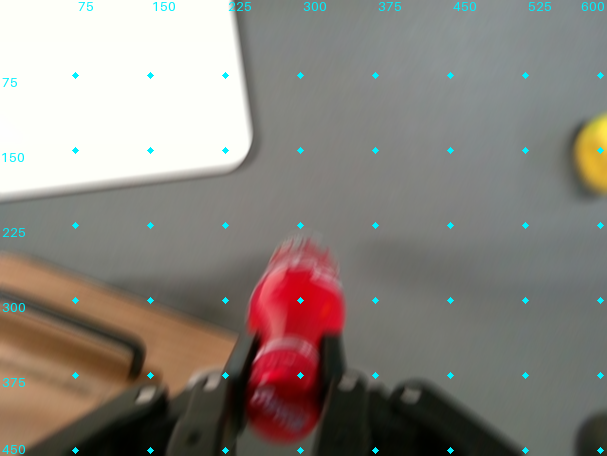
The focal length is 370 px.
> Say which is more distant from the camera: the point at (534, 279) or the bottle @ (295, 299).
the point at (534, 279)
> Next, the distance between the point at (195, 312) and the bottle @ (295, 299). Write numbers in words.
thirty-three centimetres
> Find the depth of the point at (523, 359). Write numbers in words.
forty-seven centimetres
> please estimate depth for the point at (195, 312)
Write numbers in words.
forty-six centimetres
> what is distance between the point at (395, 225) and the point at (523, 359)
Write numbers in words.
twenty-five centimetres
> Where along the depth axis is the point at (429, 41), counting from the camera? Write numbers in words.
forty centimetres
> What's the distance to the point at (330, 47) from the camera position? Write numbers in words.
forty centimetres
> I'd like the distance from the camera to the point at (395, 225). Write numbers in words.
forty-four centimetres
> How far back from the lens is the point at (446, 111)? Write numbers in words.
forty-one centimetres
